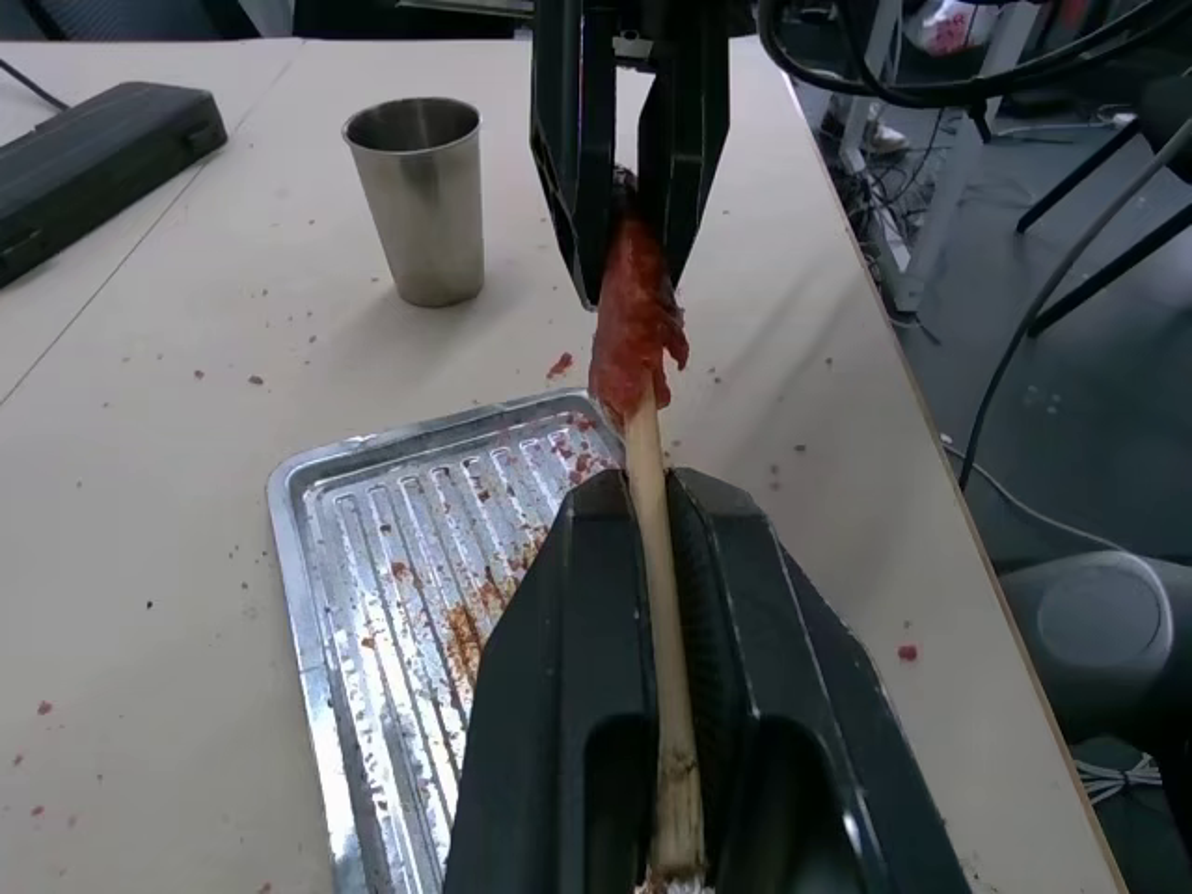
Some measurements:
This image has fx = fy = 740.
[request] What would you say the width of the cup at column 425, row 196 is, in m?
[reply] roughly 0.050 m
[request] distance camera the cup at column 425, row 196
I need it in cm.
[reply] roughly 32.1 cm
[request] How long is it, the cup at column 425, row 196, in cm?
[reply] roughly 9.5 cm
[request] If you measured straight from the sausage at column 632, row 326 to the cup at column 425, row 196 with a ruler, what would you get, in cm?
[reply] roughly 23.6 cm
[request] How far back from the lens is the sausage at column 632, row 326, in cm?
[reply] roughly 11.8 cm
